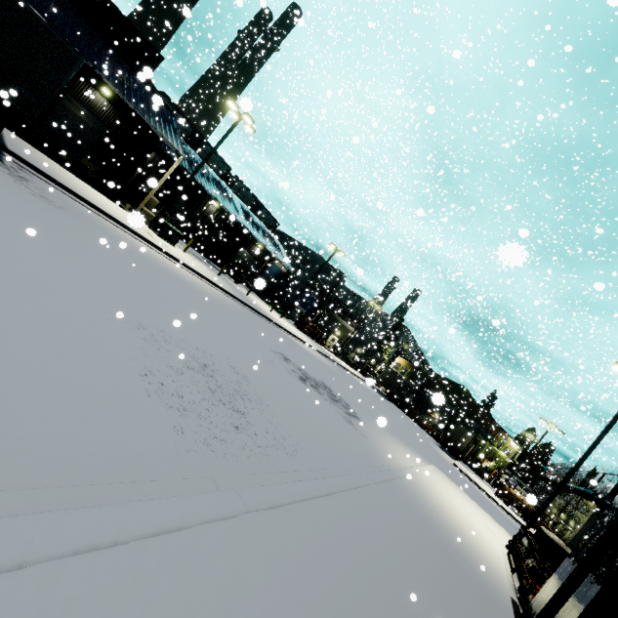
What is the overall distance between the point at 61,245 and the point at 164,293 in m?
3.45

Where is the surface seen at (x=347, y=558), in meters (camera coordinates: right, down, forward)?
(0.55, 3.65, 4.55)

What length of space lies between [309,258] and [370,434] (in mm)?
34108

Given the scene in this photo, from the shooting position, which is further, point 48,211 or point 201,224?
point 201,224

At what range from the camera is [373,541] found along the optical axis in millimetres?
5593

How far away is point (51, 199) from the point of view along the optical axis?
11.0 metres

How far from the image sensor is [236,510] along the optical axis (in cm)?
377

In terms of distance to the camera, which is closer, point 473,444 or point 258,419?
point 258,419

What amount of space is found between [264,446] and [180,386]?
6.83 feet

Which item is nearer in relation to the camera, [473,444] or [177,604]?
[177,604]

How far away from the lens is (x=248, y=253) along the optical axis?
4640cm

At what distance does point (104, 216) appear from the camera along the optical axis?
14866 millimetres

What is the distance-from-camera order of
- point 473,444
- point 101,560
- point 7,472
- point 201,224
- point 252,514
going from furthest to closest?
point 473,444 > point 201,224 > point 252,514 > point 7,472 > point 101,560

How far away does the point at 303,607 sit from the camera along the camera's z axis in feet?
10.7

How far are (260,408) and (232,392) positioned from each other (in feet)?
2.88

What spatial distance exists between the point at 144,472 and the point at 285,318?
38.6 metres

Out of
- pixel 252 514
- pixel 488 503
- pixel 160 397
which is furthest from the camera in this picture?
pixel 488 503

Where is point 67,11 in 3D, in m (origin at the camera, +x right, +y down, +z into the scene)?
(-14.40, -17.78, 18.66)

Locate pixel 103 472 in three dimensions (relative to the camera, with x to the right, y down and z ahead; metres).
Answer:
(-2.17, 1.72, 3.29)

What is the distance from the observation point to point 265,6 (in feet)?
21.4

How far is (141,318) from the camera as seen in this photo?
7547mm

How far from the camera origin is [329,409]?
13783 mm

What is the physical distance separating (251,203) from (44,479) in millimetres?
46415
